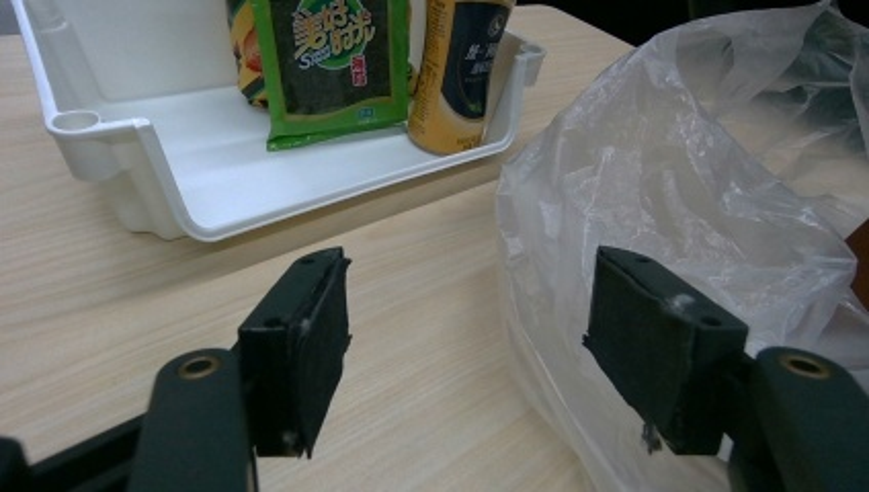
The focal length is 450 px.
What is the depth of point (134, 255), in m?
0.237
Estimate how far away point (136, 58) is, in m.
0.326
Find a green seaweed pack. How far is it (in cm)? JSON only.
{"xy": [333, 42], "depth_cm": 30.0}
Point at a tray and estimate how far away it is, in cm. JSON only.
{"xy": [148, 126], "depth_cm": 18.8}
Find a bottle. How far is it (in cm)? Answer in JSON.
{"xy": [466, 25], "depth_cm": 28.0}
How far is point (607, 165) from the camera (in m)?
0.164
